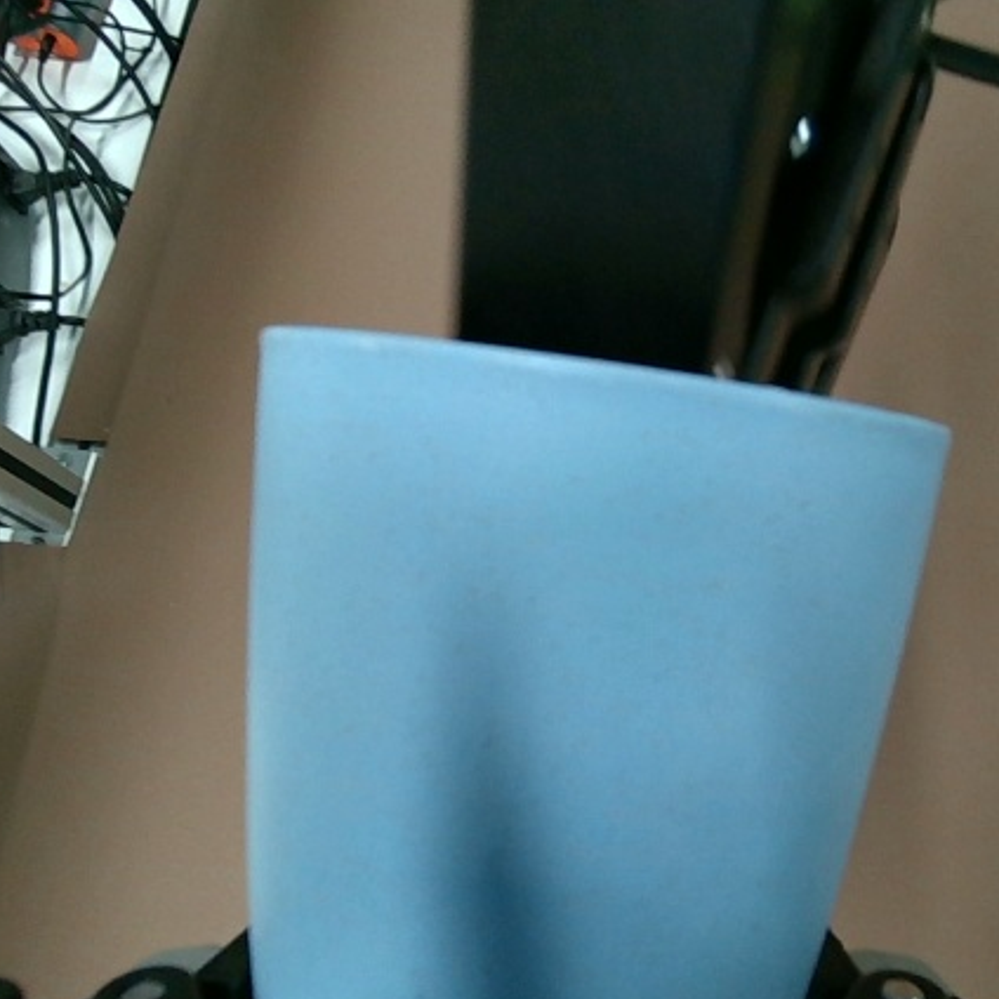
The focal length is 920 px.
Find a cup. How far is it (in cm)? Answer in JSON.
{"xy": [585, 606], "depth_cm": 7.3}
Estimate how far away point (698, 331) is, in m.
0.09
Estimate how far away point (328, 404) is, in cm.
7.5
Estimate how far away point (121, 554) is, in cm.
60.3
